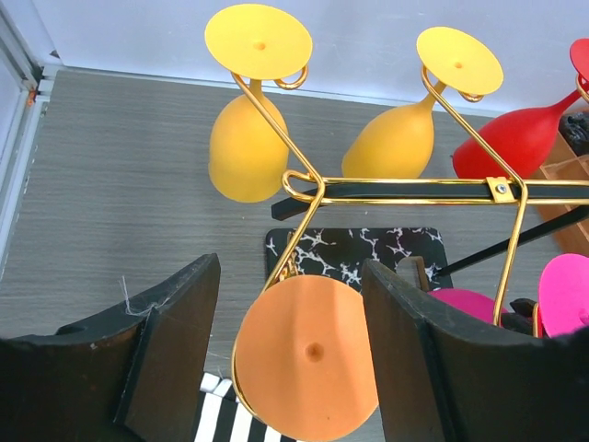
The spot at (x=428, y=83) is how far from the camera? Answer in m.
0.272 metres
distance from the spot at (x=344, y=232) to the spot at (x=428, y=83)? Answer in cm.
26.1 centimetres
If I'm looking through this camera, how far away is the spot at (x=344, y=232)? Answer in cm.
50.3 centimetres
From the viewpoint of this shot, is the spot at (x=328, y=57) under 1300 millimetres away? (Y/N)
Y
